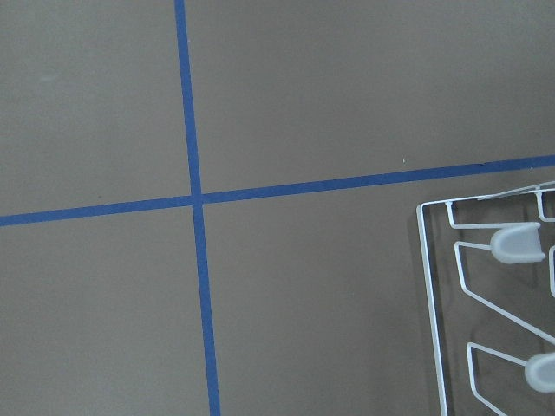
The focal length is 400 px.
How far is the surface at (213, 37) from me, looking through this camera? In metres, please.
Roughly 0.400 metres.
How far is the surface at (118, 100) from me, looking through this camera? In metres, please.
Roughly 0.404 metres.
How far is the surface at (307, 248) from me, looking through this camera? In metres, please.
Roughly 0.376 metres.
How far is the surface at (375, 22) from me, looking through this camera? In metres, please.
Roughly 0.386 metres.
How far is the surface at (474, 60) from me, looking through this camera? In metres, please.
Roughly 0.376 metres.
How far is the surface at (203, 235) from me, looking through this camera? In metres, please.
Roughly 0.386 metres.
